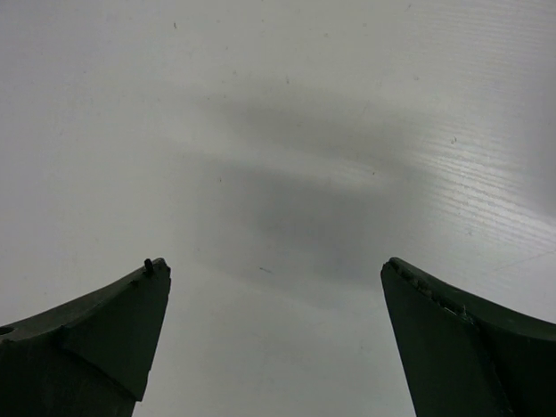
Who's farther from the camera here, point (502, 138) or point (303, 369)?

point (303, 369)

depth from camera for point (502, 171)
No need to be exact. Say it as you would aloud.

two hundred twenty-two millimetres

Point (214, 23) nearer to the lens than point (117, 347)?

no

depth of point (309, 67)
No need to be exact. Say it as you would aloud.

two hundred fifty-two millimetres

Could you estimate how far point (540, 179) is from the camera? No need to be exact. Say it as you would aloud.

two hundred sixteen millimetres

